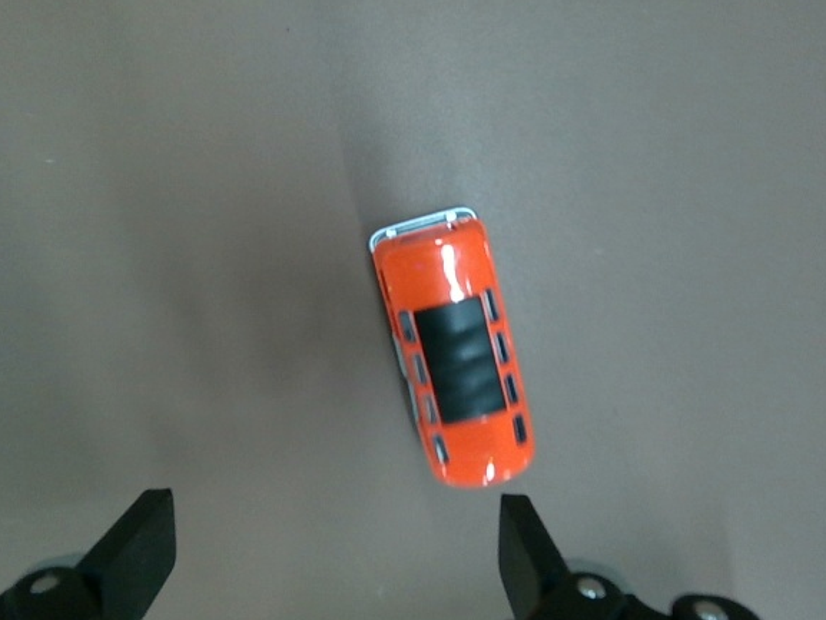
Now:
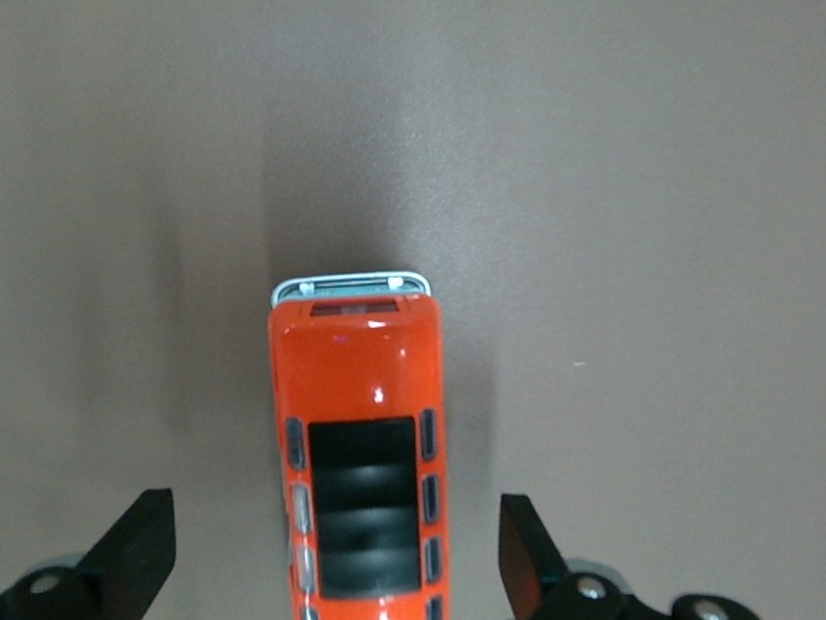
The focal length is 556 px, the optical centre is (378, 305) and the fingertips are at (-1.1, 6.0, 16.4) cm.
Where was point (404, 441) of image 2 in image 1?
[476, 312]
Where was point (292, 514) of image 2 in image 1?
[413, 375]
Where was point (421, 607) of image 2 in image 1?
[509, 422]
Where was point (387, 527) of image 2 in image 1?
[477, 371]
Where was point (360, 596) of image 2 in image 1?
[468, 420]
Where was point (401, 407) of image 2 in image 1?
[470, 290]
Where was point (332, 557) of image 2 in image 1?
[444, 397]
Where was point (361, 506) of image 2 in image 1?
[457, 360]
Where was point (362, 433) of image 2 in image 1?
[448, 311]
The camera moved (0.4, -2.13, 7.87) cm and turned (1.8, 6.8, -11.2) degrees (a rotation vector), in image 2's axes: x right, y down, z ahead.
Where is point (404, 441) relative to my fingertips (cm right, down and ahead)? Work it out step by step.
Match in image 1: (476, 312)
Lens distortion: small
Without the rotation = (476, 312) rotated by (-1.8, -6.8, 11.2) degrees = (405, 341)
Disparity in y = 341 − 441 = -100 px
Pixels from centre = 341 − 305 = 36 px
Depth = (focal length × move down − pixels from centre × move ahead) ÷ disparity = (556 × (-2.13) − 36 × 7.87) ÷ (-100) = (-1184.28 − 283.32) ÷ (-100) = -1467.6 ÷ (-100) = 14.7 cm
Right of the camera = (x − centre x) × depth ÷ focal length = (404 − 378) × 14.7 ÷ 556 = 0.7 cm
Down from the camera = (y − centre y) × depth ÷ focal length = (441 − 305) × 14.7 ÷ 556 = 3.6 cm
Offset = (right, down, depth) − fingertips = (0.7, 3.6, 14.7) − (-1.1, 6.0, 16.4) = (1.8, -2.4, -1.7) cm
If I closed now, would that point be between the fingertips? no
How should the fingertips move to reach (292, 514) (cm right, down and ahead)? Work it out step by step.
Match in image 1: (413, 375)
Lens distortion: small
Without the rotation = (413, 375) rotated by (-1.8, -6.8, 11.2) degrees = (331, 392)
Disparity in y = 392 − 514 = -122 px
Pixels from centre = 392 − 305 = 87 px
Depth = (focal length × move down − pixels from centre × move ahead) ÷ disparity = (556 × (-2.13) − 87 × 7.87) ÷ (-122) = (-1184.28 − 684.69) ÷ (-122) = -1868.97 ÷ (-122) = 15.3 cm
Right of the camera = (x − centre x) × depth ÷ focal length = (292 − 378) × 15.3 ÷ 556 = -2.4 cm
Down from the camera = (y − centre y) × depth ÷ focal length = (514 − 305) × 15.3 ÷ 556 = 5.8 cm
Offset = (right, down, depth) − fingertips = (-2.4, 5.8, 15.3) − (-1.1, 6.0, 16.4) = (-1.3, -0.2, -1.1) cm
If I closed now, would that point be between the fingertips? yes
